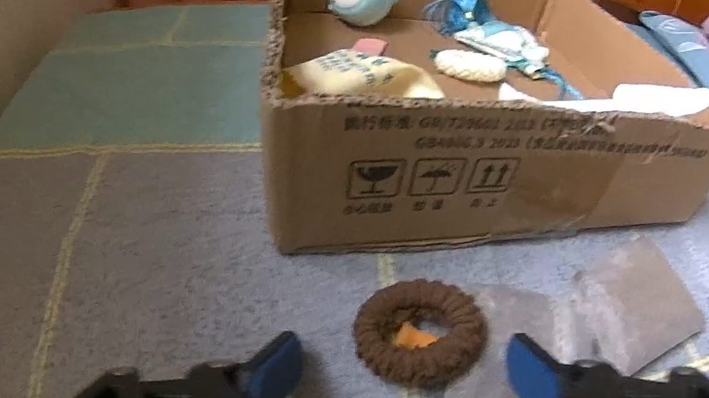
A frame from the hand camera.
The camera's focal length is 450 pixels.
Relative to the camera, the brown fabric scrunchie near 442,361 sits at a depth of 15 cm.
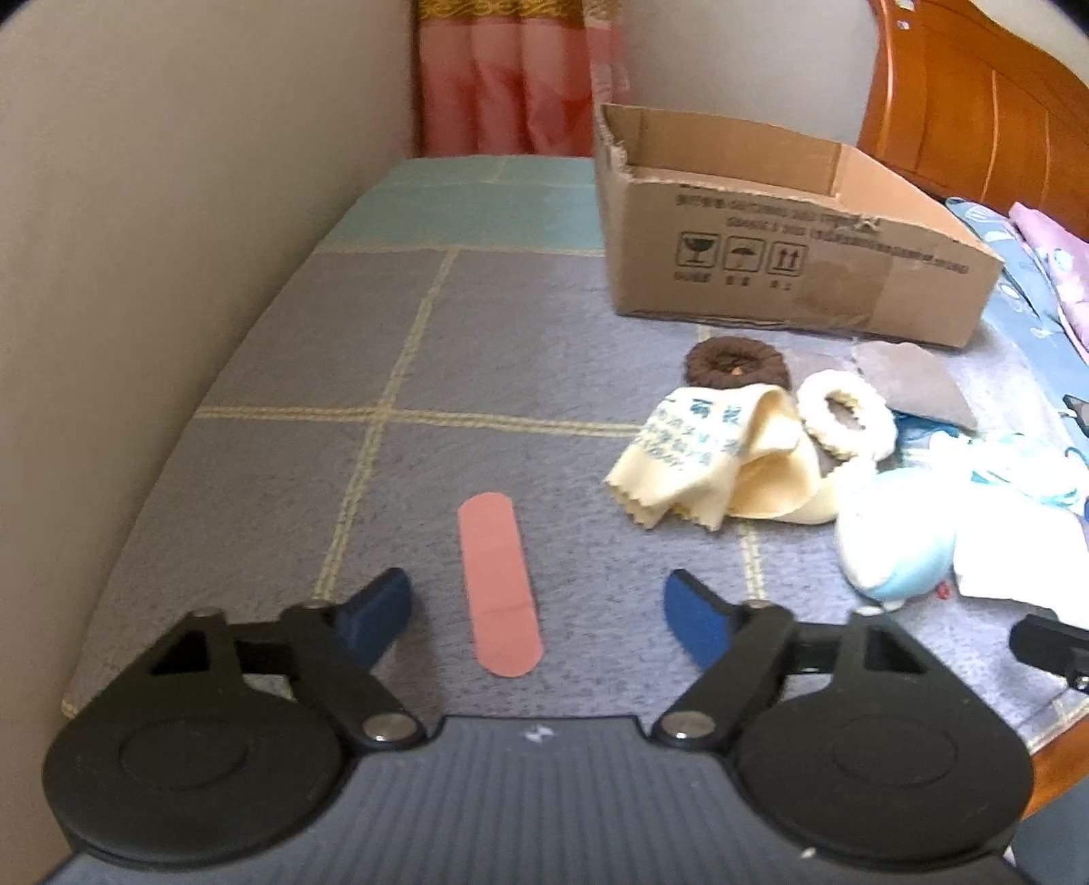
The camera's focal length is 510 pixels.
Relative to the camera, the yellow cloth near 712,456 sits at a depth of 16 cm.
